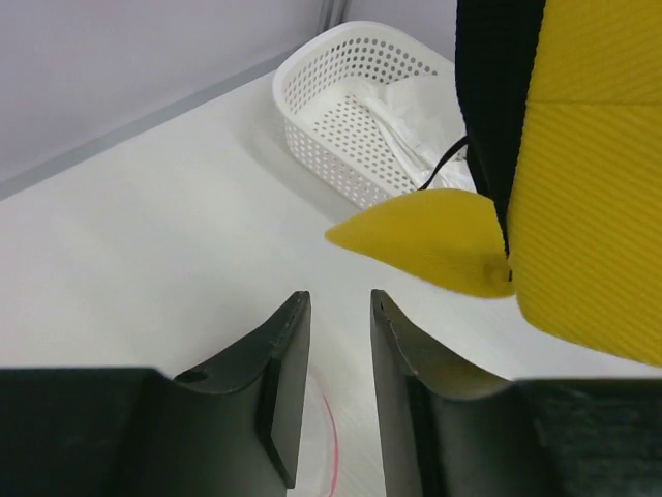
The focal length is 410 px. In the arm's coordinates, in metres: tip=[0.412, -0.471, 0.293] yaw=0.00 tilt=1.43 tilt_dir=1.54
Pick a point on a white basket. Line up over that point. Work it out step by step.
White basket: pixel (308, 103)
Spot straight below the gripper: (281, 417)
Offset right in the picture ≈ 0.003 m
Offset up in the picture ≈ 0.383 m
Picture right, in the arm's axes = (cos(yaw), sin(yaw)) = (cos(0.00), sin(0.00)) = (1.000, 0.000)
Picture up, in the arm's axes = (-sin(yaw), cos(yaw)) = (0.000, 1.000)
Move = offset right × picture right + offset up × picture up = 0.003 × (1.000, 0.000) + 0.383 × (0.000, 1.000) = (0.003, 0.383) m
Target = tip + move = (0.412, -0.471) + (0.003, 0.383) = (0.415, -0.088) m
Distance to move = √(0.003² + 0.383²) = 0.383 m
Lined up already (within 0.02 m)? 0.383 ≥ 0.02, so no
